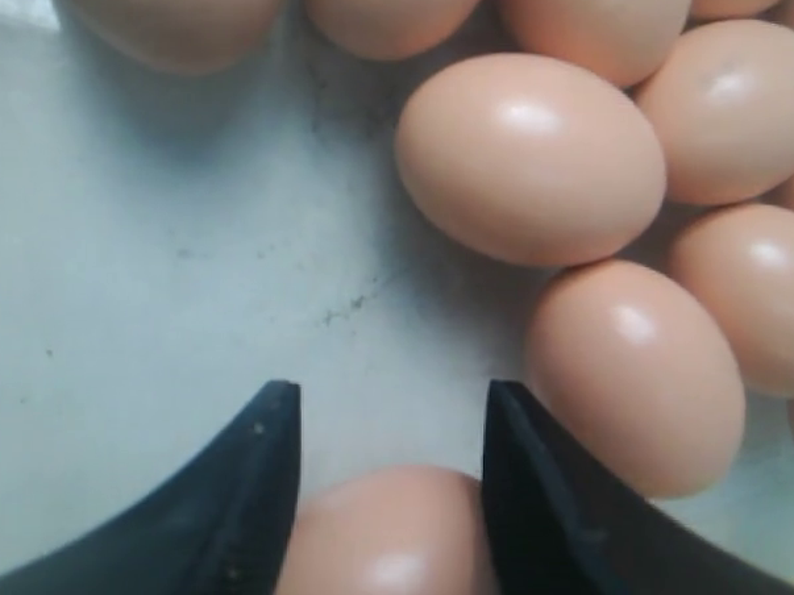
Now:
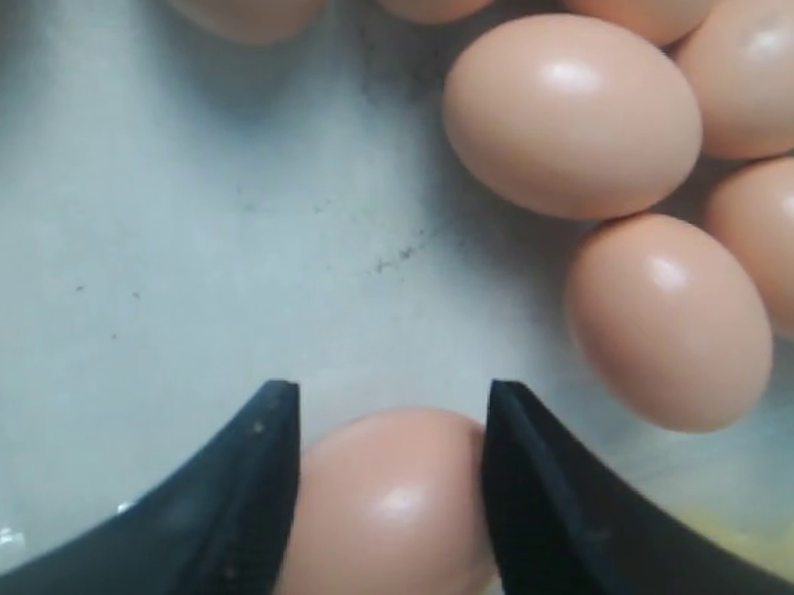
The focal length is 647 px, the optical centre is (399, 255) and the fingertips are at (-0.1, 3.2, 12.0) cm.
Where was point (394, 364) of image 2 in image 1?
[345, 426]
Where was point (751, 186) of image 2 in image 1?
[716, 233]
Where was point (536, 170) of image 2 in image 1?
[495, 214]
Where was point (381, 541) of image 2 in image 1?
out of view
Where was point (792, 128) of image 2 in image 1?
[756, 175]
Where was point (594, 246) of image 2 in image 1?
[557, 295]
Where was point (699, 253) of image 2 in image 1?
[668, 301]
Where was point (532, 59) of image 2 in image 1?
[490, 98]
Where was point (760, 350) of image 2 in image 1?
[734, 406]
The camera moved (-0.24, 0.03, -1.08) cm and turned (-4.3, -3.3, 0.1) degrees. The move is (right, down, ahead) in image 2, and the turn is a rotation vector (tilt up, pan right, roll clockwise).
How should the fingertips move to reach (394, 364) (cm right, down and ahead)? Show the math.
In image 1: (345, 426)
Lens distortion: small, but there's too little parallax to triangulate reliably
Estimated depth ≈ 16.3 cm
Right of the camera = (x - centre x) * depth / focal length = (394 - 399) * 16.3 / 647 = -0.1 cm
Down from the camera = (y - centre y) * depth / focal length = (364 - 255) * 16.3 / 647 = 2.7 cm
Offset = (right, down, depth) - fingertips = (-0.1, 2.7, 16.3) - (-0.1, 3.2, 12.0) = (0.0, -0.5, 4.3) cm
Would closing now pinch that exact spot? no
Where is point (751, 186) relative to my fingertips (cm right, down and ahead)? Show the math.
In image 1: (716, 233)
Lens distortion: small, but there's too little parallax to triangulate reliably
Estimated depth ≈ 15.2 cm
Right of the camera = (x - centre x) * depth / focal length = (751 - 399) * 15.2 / 647 = 8.3 cm
Down from the camera = (y - centre y) * depth / focal length = (186 - 255) * 15.2 / 647 = -1.6 cm
Offset = (right, down, depth) - fingertips = (8.3, -1.6, 15.2) - (-0.1, 3.2, 12.0) = (8.4, -4.8, 3.2) cm
Would closing now pinch that exact spot? no
